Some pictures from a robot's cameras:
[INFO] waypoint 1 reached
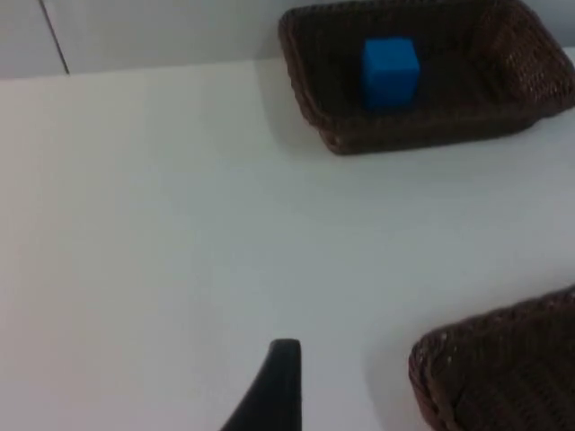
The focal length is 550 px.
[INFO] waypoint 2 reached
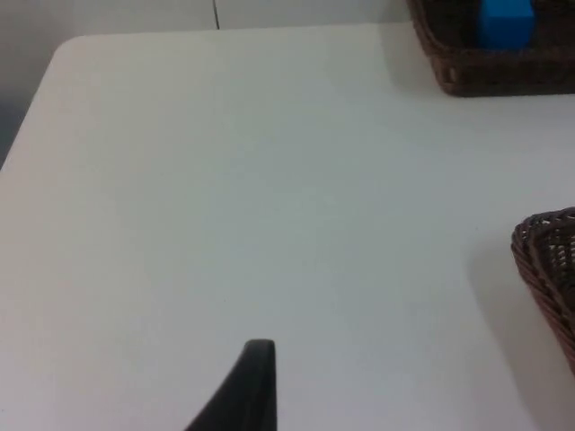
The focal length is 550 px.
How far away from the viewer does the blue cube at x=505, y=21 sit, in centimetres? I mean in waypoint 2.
61.5
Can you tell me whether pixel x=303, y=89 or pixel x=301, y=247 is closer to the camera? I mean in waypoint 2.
pixel x=301, y=247
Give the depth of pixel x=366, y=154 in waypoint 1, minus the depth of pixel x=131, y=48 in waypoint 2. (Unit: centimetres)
-14.6
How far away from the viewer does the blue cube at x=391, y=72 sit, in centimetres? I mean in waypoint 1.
56.0
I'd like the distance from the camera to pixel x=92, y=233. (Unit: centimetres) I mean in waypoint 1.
51.6
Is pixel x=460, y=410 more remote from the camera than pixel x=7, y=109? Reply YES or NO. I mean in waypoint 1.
NO
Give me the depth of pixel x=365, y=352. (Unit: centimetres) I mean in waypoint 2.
43.6
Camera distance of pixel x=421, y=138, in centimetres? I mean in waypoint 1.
57.2
